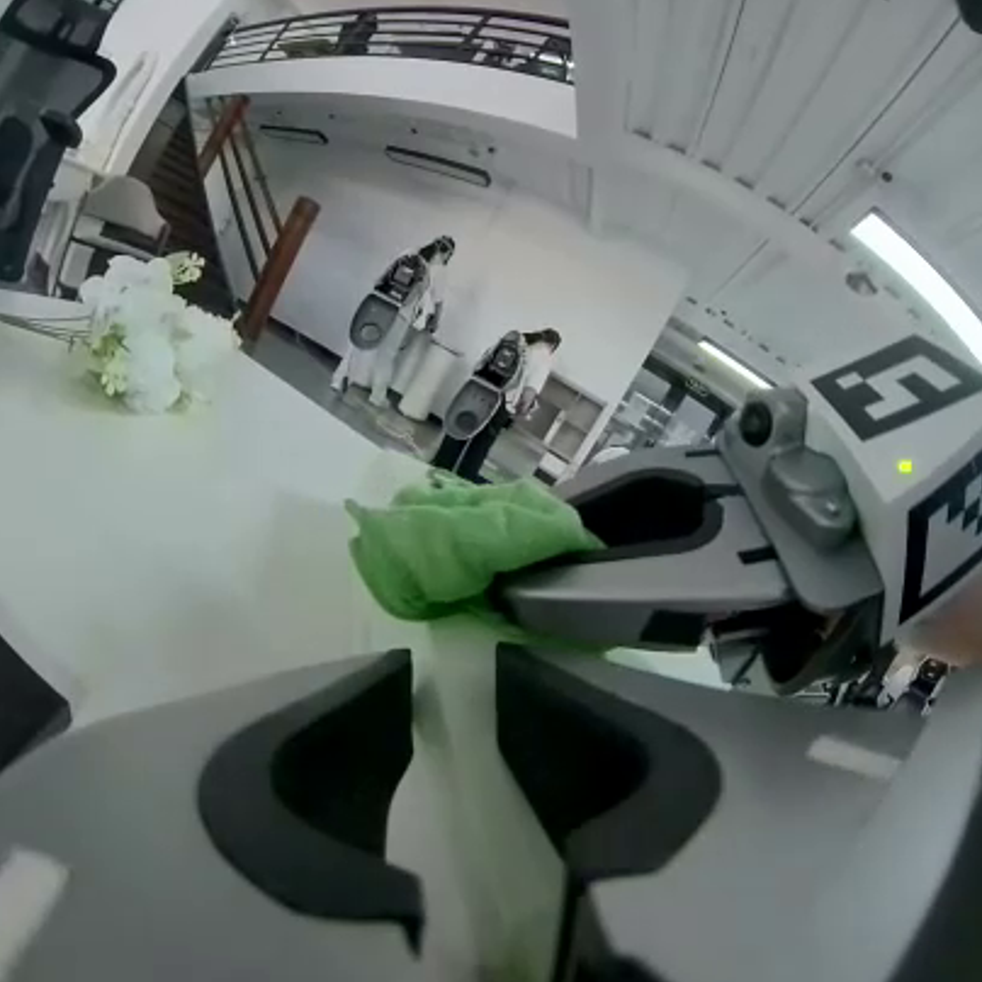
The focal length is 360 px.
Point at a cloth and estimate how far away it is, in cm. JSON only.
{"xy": [441, 545], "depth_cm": 12.3}
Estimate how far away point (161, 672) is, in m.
0.101
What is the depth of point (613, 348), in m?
3.152
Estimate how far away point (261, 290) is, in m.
2.577
